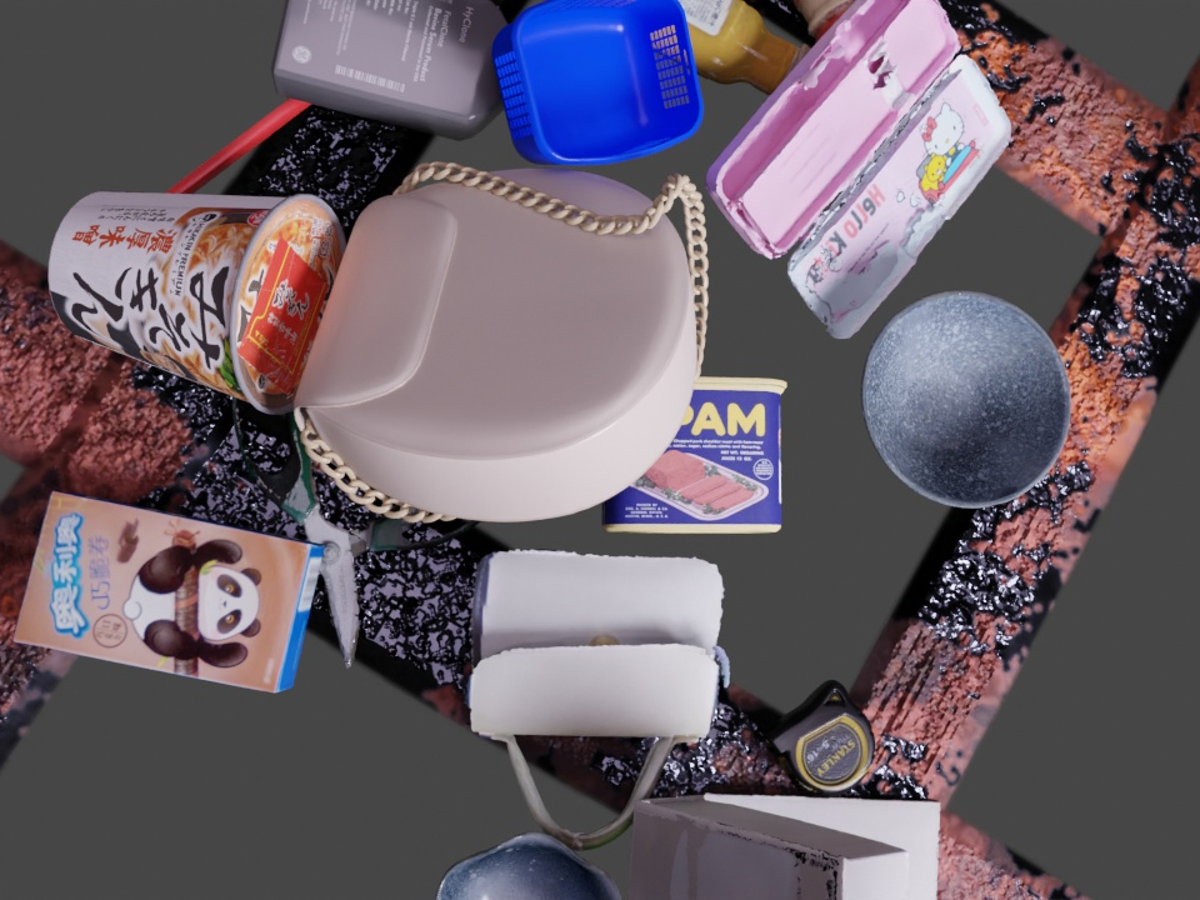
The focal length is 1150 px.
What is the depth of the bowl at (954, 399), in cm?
73.7
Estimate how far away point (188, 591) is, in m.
0.64
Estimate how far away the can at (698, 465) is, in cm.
70.9
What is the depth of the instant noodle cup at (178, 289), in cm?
64.7
